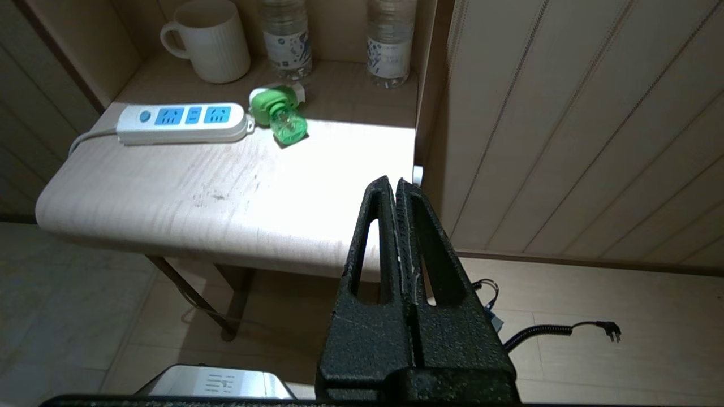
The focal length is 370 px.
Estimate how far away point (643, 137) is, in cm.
66.7
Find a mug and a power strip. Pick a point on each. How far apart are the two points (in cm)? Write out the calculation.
Mug: at (207, 23), depth: about 54.1 cm
Power strip: at (199, 122), depth: about 51.0 cm
Gap in the image plane: about 15.5 cm
Depth gap = 54.1 - 51.0 = 3.1 cm
Straight-line distance = sqrt(gap in the image plane^2 + depth gap^2) = sqrt(15.5^2 + 3.1^2) = 15.8 cm
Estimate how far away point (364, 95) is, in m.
0.58
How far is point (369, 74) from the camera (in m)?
0.59
